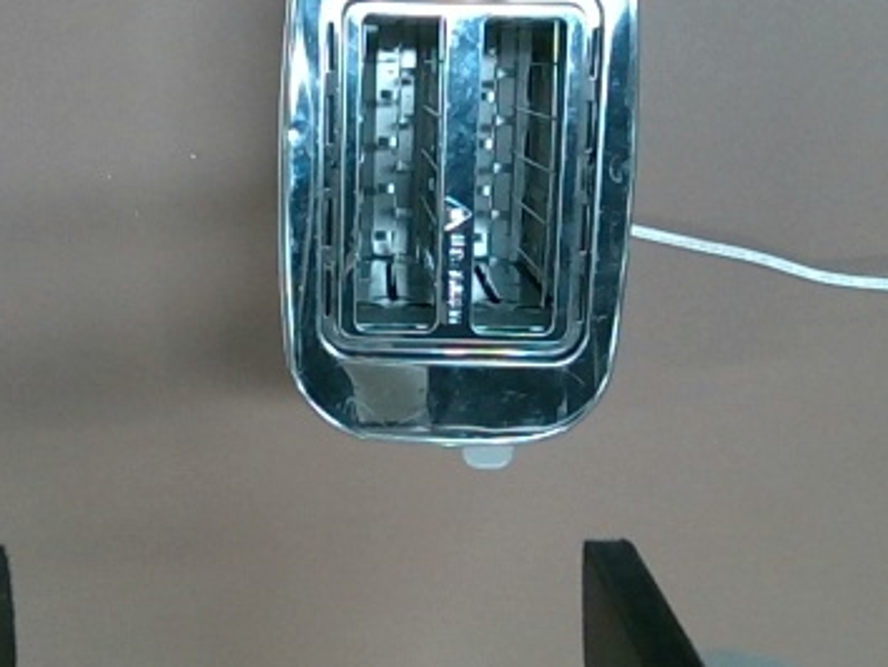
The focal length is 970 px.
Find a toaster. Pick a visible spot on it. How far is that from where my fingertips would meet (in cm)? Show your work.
Where the fingertips would meet: at (298, 560), depth ≈ 16.4 cm
Toaster: at (460, 194), depth ≈ 42.2 cm
Ahead = object depth − fingertip depth = 42.2 − 16.4 = 25.8 cm
Right of the fingertips ≈ 5.3 cm
Down from the fingertips ≈ -6.5 cm
Total distance = √(ahead² + right² + down²) = √(25.8² + 5.3² + (-6.5)²) = 27.1 cm
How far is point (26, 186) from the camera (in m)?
0.607
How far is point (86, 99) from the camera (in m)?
0.598
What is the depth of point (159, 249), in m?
0.612
